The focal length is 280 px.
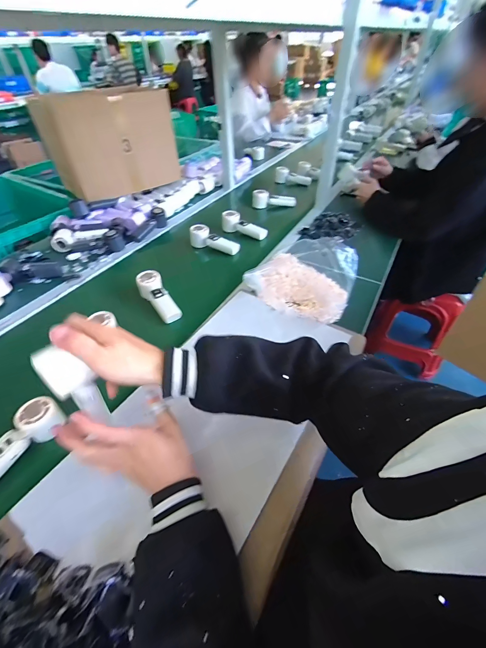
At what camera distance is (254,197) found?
3.731ft

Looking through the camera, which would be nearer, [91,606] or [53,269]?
[91,606]

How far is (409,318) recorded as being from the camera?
1641 millimetres

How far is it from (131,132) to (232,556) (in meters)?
1.227

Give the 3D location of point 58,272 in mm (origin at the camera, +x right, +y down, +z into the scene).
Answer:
(-537, -149, 824)

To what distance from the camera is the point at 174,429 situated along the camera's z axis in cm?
37.1

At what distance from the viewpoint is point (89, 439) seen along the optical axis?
32.6 cm

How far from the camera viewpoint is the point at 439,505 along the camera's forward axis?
17.2 cm

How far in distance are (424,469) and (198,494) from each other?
0.889ft

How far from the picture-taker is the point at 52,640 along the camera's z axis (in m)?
0.291

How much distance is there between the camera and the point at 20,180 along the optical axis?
1274 mm

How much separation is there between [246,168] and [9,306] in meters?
1.141

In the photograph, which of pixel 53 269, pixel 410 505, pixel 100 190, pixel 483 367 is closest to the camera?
pixel 410 505

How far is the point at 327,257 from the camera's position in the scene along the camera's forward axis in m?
0.759

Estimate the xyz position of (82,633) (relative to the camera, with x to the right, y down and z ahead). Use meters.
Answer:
(-0.167, 0.321, 0.294)

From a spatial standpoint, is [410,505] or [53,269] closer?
[410,505]

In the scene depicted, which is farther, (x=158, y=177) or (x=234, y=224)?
(x=158, y=177)

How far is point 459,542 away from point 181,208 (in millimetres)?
1182

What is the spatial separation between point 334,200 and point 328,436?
3.712ft

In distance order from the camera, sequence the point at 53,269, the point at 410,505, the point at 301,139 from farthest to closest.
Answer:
the point at 301,139
the point at 53,269
the point at 410,505

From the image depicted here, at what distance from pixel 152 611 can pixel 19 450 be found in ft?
1.101

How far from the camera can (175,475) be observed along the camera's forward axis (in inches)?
14.02

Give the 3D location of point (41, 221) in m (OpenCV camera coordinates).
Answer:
(-0.717, -0.363, 1.007)
